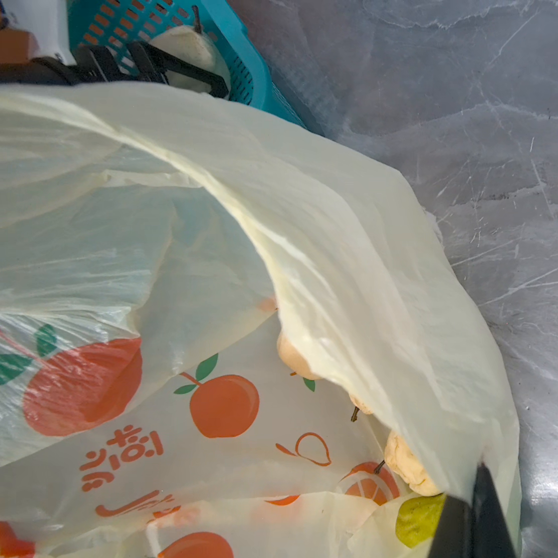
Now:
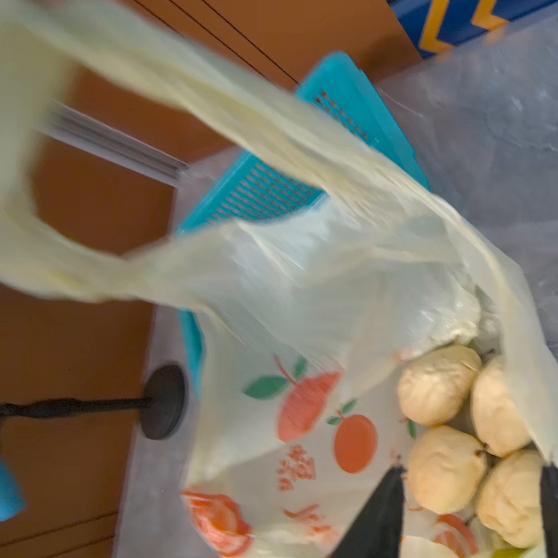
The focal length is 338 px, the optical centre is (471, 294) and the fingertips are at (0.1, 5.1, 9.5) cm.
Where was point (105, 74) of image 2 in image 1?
out of view
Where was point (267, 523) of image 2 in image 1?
[63, 532]
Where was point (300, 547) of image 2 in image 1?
[128, 542]
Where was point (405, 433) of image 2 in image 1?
[300, 385]
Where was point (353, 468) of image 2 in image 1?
[226, 432]
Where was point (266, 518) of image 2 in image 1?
[62, 526]
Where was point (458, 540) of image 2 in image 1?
[378, 485]
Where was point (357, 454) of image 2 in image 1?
[230, 417]
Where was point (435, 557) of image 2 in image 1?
[347, 509]
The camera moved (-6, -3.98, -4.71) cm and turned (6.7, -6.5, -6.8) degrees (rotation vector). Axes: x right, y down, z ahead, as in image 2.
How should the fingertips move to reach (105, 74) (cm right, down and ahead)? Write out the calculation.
Match in image 1: out of view, so can't triangulate
Depth: about 10.0 cm
Right of the camera: about -10.9 cm
Down from the camera: about -6.1 cm
Offset = (right, down, depth) - fingertips = (-10.9, -6.1, 10.0) - (0.1, 5.1, 9.5) = (-11.0, -11.2, 0.5) cm
Between the fingers? no
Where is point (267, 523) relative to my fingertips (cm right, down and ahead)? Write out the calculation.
Match in image 1: (63, 532)
Lens distortion: small
Without the rotation = (63, 532) rotated by (-6.7, 6.5, 6.8) degrees = (95, 513)
Parallax in x = 95 - 267 = -172 px
Pixels from centre = 95 - 471 = -376 px
Depth = (focal length * move right - pixels from centre * move ahead) / parallax = (338 * (-6) - (-376) * (-4.71)) / (-172) = (-2028 - 1770.96) / (-172) = -3798.96 / (-172) = 22.1 cm
Right of the camera: about -13.4 cm
Down from the camera: about 14.0 cm
Offset = (right, down, depth) - fingertips = (-13.4, 14.0, 22.1) - (0.1, 5.1, 9.5) = (-13.5, 8.9, 12.6) cm
Between the fingers? no
